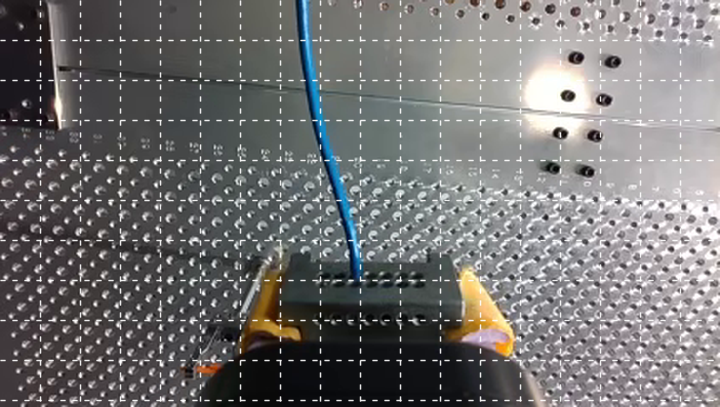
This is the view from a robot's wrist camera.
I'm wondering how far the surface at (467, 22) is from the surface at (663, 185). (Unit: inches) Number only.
8.8
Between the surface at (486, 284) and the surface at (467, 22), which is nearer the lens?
surface at (467, 22)
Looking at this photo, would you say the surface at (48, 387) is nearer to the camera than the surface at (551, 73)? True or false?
false
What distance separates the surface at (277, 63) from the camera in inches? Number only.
16.3
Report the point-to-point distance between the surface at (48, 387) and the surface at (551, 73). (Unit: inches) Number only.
21.7
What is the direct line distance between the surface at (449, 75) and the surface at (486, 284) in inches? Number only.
7.6
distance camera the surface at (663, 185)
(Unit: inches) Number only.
17.6
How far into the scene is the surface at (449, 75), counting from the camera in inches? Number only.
16.4
